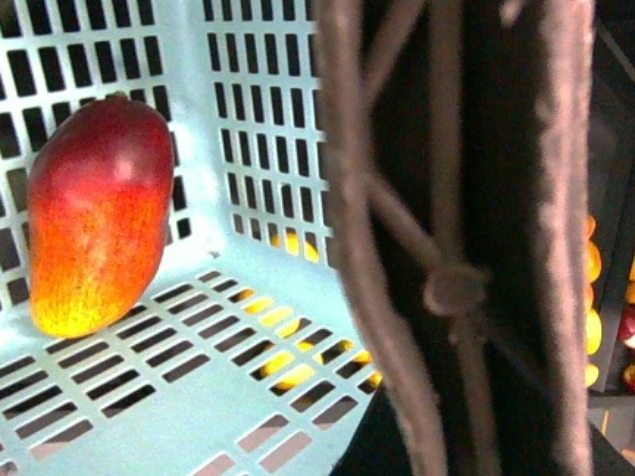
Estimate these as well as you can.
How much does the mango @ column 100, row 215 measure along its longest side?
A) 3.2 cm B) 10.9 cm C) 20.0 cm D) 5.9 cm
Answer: B
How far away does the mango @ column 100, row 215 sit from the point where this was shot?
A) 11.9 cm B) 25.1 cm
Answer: B
